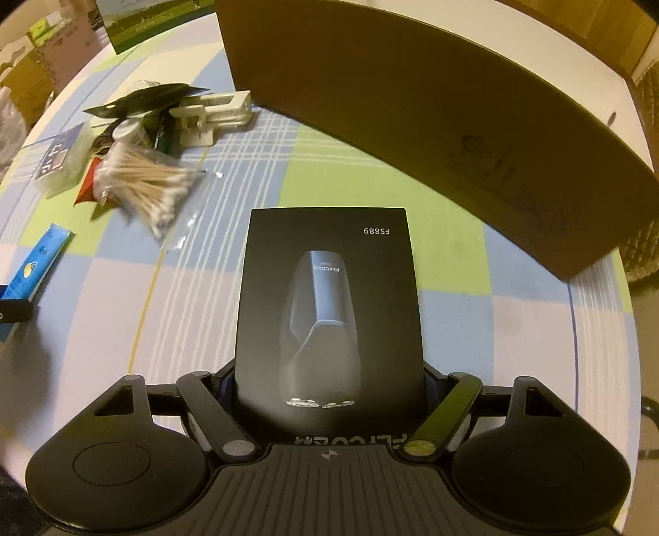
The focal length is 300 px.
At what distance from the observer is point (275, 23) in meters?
0.153

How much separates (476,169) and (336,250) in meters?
0.113

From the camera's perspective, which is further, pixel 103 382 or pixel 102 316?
pixel 102 316

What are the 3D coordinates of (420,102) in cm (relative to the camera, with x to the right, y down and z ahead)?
(5.5, -10.9, 15.4)

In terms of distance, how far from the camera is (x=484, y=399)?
0.082m

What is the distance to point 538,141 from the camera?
0.119 m

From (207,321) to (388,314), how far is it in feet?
0.376

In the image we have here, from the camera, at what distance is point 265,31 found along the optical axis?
6.44 inches

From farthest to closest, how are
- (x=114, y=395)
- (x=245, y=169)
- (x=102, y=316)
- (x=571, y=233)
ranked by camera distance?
(x=245, y=169)
(x=102, y=316)
(x=571, y=233)
(x=114, y=395)

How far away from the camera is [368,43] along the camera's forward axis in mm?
136

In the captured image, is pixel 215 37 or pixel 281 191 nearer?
pixel 281 191

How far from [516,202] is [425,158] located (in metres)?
0.068

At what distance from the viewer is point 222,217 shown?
0.689ft

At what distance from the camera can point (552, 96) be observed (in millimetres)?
93

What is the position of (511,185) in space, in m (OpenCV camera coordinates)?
(0.111, -0.061, 0.157)

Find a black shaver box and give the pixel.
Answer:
(330, 309)

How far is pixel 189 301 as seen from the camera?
0.607ft

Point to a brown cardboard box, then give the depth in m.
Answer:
[412, 103], 0.158 m

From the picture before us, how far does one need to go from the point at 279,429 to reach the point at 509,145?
178mm
